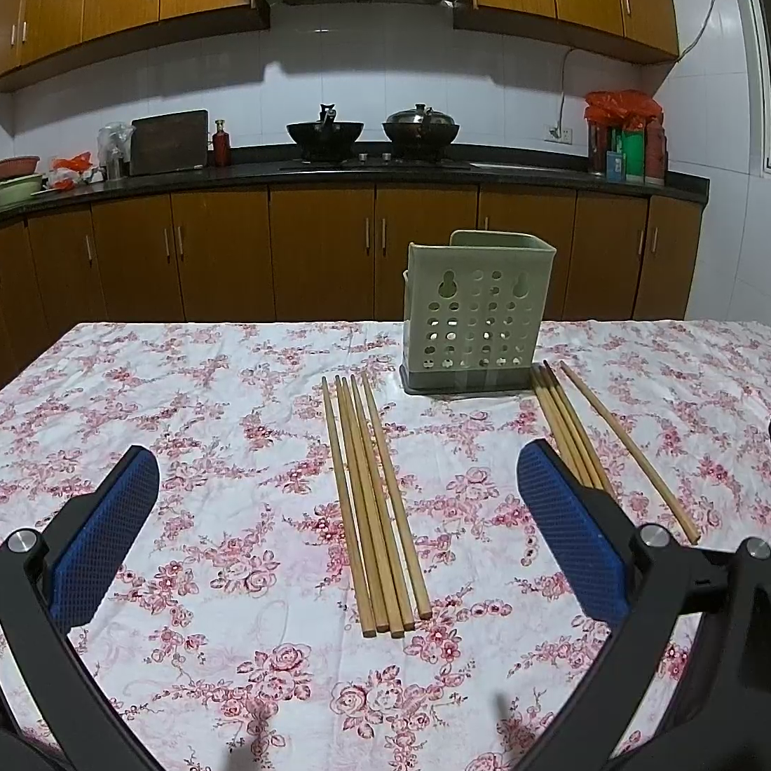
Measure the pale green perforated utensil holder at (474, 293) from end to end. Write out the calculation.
Real span ≈ 15.5 cm
Edge pixels: (474, 392), (480, 231)
Span in pixels = √((480 - 474)² + (392 - 231)²) = 161 px
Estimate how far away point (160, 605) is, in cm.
19.0
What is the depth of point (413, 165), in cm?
154.2
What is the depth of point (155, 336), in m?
0.525
